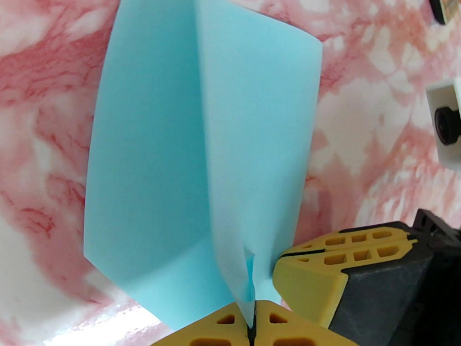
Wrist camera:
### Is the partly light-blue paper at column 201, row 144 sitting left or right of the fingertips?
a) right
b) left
b) left

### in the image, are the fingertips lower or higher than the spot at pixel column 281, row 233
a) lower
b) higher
a) lower

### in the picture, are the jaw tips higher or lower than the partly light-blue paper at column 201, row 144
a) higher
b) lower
b) lower

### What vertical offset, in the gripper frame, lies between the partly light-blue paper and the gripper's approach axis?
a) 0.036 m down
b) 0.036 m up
b) 0.036 m up

